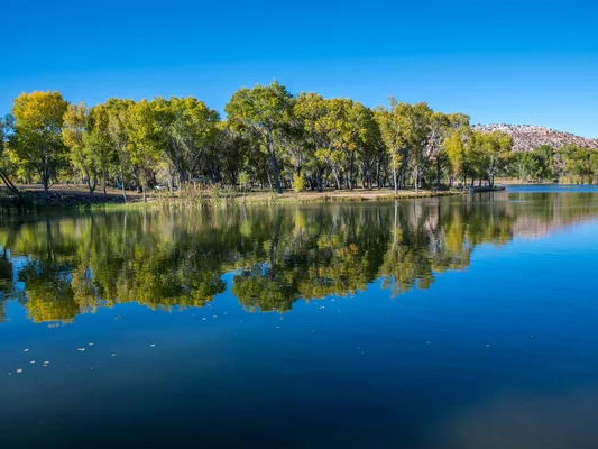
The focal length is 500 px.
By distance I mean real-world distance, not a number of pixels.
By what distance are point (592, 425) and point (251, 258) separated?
662 inches

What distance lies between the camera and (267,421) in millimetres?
7498

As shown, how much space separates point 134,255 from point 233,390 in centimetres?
1780

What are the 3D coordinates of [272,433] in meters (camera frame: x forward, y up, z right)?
(7.14, -2.98, -0.38)

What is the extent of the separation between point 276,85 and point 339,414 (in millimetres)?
72966

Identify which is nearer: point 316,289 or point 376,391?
point 376,391

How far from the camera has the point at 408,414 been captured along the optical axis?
7.48m

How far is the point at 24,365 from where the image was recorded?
406 inches

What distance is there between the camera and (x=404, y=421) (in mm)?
7297

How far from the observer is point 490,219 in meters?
38.3

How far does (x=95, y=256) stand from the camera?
24.9m

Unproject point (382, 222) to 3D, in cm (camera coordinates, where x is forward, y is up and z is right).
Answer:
(3764, 13, 628)

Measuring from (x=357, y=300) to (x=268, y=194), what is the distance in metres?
64.2

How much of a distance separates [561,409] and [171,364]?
6979 millimetres

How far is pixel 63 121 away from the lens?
7593 centimetres

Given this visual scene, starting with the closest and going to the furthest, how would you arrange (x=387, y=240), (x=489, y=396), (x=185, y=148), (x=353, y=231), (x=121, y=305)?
(x=489, y=396), (x=121, y=305), (x=387, y=240), (x=353, y=231), (x=185, y=148)

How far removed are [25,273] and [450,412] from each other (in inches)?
755

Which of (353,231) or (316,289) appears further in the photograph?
(353,231)

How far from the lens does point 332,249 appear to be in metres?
24.2

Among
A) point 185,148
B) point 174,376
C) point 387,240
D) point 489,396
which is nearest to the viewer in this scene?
point 489,396

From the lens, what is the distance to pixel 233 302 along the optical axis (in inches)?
584

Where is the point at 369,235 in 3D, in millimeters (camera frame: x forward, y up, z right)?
(29814, -638, 4236)
